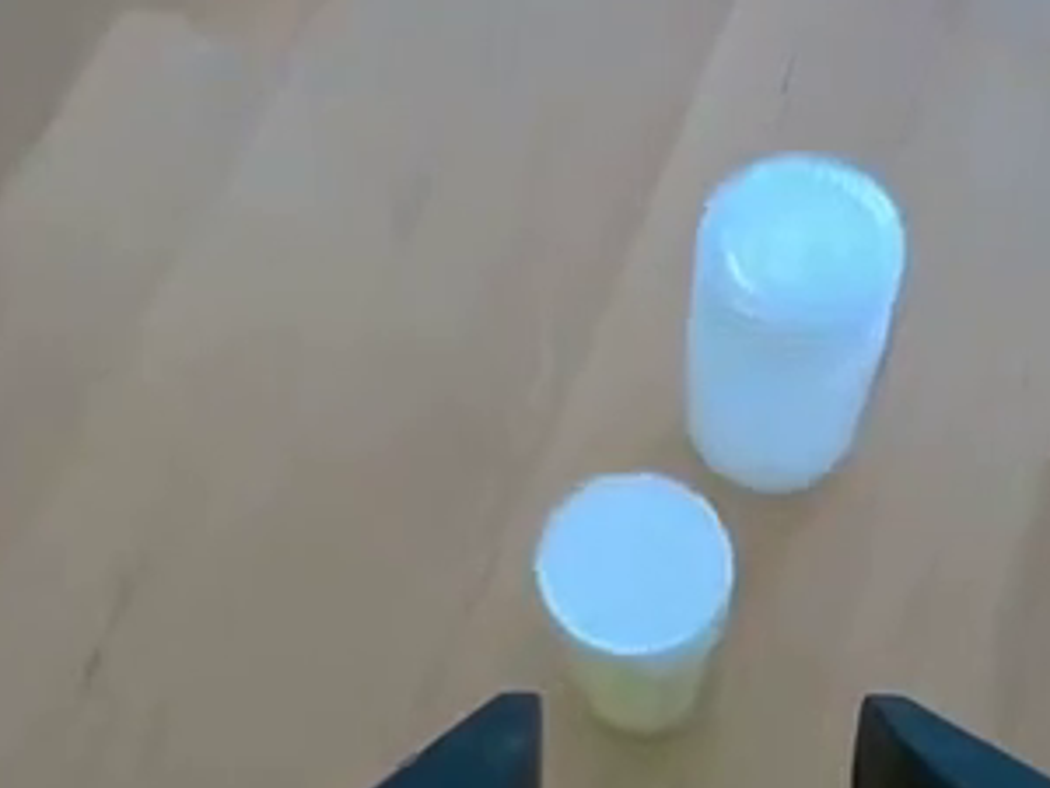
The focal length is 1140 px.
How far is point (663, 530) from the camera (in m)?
0.16
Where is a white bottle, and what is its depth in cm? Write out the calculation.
Location: (799, 243)
Edges: (693, 301), (885, 344)
Size in the image = √((885 - 693)² + (344 - 301)²) = 197 px
Real size ≈ 3.1 cm
Depth = focal length × real size / size in the image = 1140 × 3.1 / 197 = 17.9 cm
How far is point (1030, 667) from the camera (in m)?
0.21
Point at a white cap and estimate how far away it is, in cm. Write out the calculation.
Location: (635, 544)
Edges: (537, 567), (733, 567)
Size in the image = 733 - 537 = 196 px
Real size ≈ 2.7 cm
Depth = focal length × real size / size in the image = 1140 × 2.7 / 196 = 15.7 cm
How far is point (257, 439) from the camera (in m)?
0.23
